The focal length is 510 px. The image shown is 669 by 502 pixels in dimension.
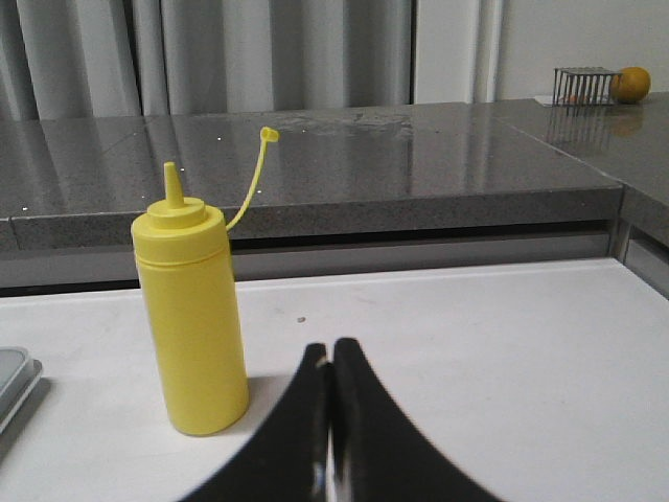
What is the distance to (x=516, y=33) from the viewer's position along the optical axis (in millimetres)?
1133

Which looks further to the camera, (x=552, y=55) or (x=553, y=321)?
(x=552, y=55)

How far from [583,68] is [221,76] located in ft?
2.541

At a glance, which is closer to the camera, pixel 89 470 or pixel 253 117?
pixel 89 470

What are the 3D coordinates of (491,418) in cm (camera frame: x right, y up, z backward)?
(12.3, -13.8, -39.8)

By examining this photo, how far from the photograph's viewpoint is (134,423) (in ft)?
1.344

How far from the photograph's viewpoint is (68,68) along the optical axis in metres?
1.109

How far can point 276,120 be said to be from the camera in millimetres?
1033

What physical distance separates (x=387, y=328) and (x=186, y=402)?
21.3 centimetres

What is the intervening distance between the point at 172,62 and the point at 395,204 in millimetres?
726

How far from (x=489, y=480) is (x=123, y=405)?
289mm

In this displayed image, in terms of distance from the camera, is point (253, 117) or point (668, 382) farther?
point (253, 117)

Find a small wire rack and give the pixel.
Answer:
(584,86)

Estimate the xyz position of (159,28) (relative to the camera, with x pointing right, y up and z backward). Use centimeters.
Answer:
(-35.3, 43.1, -106.5)

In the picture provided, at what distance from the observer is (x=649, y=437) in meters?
0.373

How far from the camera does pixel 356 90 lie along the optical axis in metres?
1.170

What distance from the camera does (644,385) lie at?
42.5 cm

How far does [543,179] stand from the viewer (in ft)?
2.051
